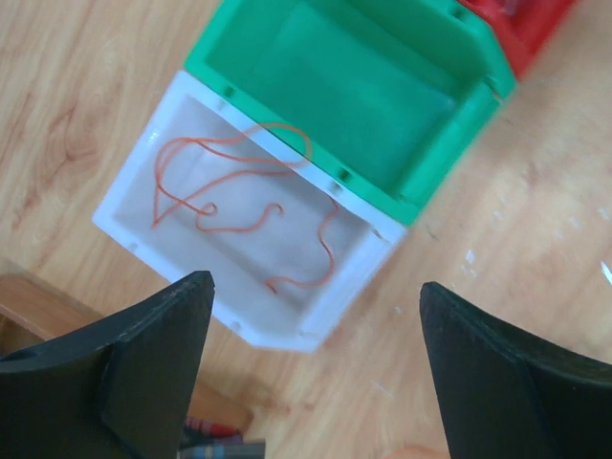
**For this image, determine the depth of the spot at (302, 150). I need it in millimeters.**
253 millimeters.

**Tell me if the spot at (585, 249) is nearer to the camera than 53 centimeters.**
Yes.

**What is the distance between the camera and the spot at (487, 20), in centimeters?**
23.0 centimeters.

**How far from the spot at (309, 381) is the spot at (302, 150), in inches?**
8.1 inches.

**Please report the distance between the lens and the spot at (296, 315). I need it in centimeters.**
32.8 centimeters.

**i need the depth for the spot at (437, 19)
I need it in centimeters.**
24.0 centimeters.

